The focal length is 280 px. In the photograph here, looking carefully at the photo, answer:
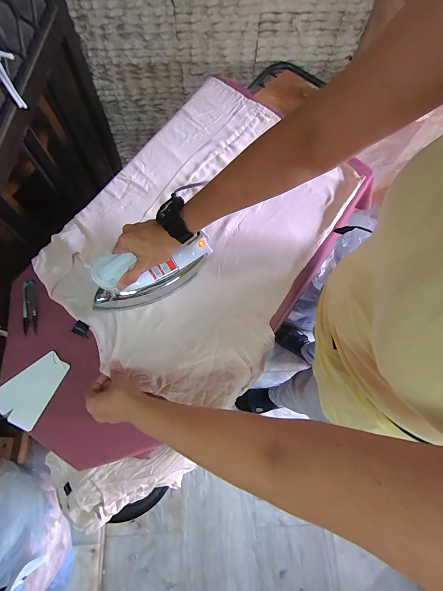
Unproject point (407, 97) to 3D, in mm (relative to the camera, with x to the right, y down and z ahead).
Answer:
(158, -169, 242)

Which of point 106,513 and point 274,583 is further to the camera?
point 274,583

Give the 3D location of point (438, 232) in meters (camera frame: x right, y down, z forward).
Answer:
(0.166, -0.048, 0.218)

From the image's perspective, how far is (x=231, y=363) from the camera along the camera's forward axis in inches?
20.76

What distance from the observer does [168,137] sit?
2.105 feet

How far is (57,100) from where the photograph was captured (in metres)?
0.765

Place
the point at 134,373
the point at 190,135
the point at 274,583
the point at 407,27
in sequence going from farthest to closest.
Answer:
1. the point at 274,583
2. the point at 190,135
3. the point at 134,373
4. the point at 407,27

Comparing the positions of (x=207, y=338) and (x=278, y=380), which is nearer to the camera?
(x=207, y=338)

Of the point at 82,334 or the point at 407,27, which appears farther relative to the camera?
the point at 82,334

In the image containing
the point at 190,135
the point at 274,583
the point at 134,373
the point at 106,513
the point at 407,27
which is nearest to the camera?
the point at 407,27

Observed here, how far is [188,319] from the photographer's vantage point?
0.545 metres

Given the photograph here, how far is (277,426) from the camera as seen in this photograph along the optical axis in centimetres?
30.0

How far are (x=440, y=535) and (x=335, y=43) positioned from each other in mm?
984

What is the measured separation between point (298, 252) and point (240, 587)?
4.145ft

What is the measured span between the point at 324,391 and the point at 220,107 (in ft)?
2.182

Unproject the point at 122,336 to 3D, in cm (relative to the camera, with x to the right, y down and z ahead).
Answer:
(-18.3, 7.6, 52.4)

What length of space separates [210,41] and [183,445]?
35.15 inches

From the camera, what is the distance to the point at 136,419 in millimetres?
380

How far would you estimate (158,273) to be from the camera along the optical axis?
510 millimetres

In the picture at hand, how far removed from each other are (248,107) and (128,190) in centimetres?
35.8

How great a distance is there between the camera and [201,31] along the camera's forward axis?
0.691 m

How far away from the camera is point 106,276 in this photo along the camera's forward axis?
1.449 feet

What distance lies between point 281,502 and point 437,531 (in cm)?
13.3
